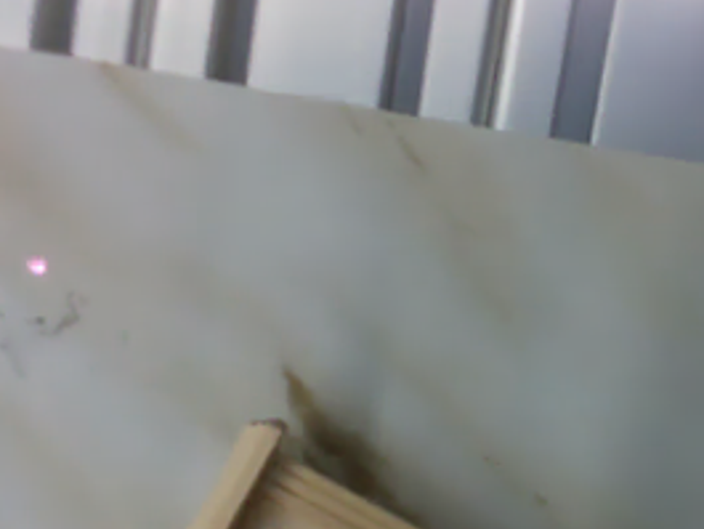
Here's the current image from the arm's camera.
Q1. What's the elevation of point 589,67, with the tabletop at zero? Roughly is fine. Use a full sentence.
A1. Measured up from the tabletop, point 589,67 is at 0 centimetres.

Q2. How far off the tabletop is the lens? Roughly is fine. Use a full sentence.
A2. The camera is 28 centimetres above the tabletop.

